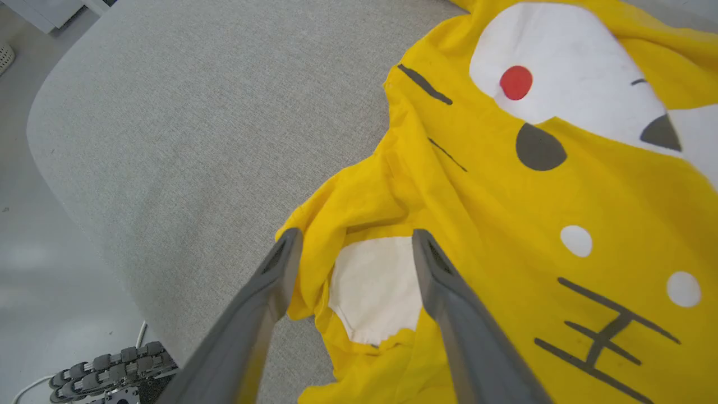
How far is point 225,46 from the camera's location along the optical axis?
0.860 ft

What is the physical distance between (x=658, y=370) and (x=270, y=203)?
233 millimetres

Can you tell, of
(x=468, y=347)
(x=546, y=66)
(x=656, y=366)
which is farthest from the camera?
(x=546, y=66)

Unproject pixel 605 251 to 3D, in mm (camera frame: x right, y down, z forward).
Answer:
(131, 27, 142)

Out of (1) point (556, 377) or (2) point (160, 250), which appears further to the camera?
(2) point (160, 250)

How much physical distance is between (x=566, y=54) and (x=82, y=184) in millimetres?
430

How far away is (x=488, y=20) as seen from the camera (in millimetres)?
195

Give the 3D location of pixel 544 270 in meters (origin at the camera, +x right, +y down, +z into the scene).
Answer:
(0.100, 0.037, 0.146)

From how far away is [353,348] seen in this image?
156 mm

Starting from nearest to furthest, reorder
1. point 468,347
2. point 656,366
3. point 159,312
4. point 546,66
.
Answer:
point 468,347, point 656,366, point 546,66, point 159,312

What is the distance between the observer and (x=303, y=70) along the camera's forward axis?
0.231 m

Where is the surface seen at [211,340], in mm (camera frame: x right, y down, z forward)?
(-33, 32, 63)

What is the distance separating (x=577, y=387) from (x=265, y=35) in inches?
13.33

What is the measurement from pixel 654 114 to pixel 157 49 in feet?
1.386

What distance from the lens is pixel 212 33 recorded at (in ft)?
0.902

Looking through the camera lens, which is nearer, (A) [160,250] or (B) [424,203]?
(B) [424,203]

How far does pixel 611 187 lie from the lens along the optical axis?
14.9 centimetres

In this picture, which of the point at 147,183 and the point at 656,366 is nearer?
the point at 656,366

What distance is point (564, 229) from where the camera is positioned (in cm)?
14.9

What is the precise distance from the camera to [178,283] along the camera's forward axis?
8.34 inches

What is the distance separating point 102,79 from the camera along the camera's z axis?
0.987 ft

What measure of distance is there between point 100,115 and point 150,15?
0.139 meters

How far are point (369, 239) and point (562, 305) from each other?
4.25 inches
